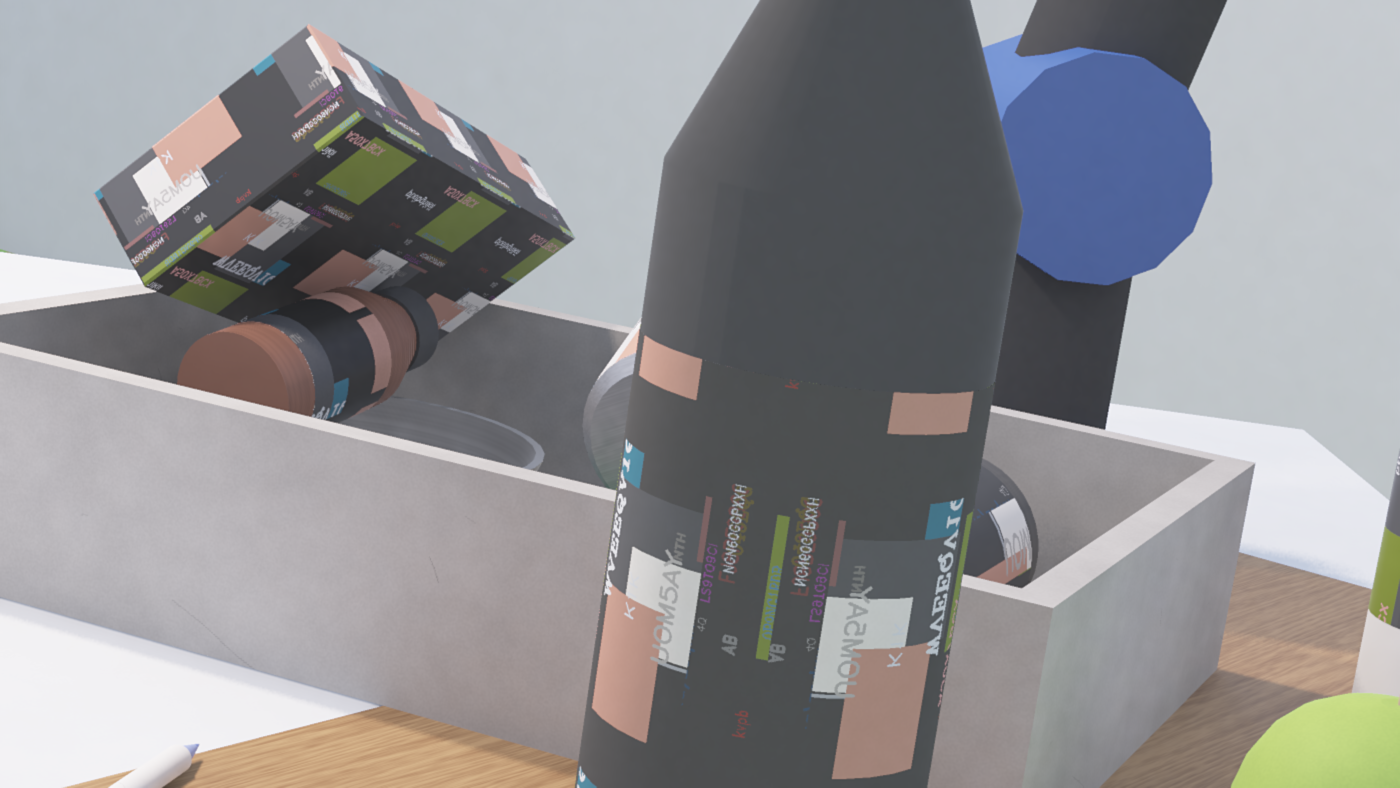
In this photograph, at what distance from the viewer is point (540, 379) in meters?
1.010

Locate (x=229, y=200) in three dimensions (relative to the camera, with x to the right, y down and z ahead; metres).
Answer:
(-0.148, -0.061, 0.837)

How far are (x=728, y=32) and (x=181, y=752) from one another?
3.326m

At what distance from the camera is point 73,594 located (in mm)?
802

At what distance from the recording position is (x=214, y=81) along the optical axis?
15.543 ft

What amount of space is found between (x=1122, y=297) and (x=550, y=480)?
367 mm

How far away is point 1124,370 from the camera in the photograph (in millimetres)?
3522

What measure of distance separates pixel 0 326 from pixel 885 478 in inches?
16.60

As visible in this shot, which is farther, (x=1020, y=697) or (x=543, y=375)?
(x=543, y=375)

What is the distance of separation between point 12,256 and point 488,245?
53.0 cm

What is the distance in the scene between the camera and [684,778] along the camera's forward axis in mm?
545

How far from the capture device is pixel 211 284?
0.866 metres

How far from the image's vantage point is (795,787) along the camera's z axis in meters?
0.542

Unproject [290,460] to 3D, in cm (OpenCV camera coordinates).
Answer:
(-11.8, 1.9, 76.6)

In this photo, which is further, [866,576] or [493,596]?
[493,596]

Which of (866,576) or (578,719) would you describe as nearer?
(866,576)

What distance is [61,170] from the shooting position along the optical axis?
198.85 inches

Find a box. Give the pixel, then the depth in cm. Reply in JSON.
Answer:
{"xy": [329, 194], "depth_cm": 85.7}
